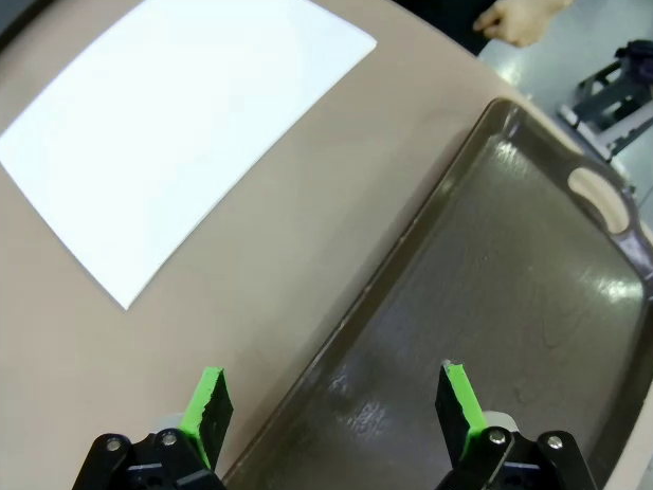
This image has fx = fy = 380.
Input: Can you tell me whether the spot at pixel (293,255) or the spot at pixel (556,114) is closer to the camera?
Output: The spot at pixel (293,255)
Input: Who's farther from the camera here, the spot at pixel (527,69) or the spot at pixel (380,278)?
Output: The spot at pixel (527,69)
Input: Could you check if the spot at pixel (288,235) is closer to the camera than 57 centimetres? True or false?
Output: True
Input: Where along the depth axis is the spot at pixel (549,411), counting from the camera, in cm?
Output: Roughly 24.7 centimetres
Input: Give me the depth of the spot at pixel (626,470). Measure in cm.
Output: Roughly 24.3 centimetres
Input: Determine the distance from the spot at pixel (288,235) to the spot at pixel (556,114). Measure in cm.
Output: Roughly 166.4 centimetres
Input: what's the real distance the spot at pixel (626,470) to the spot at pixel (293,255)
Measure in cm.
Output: Roughly 38.4 centimetres
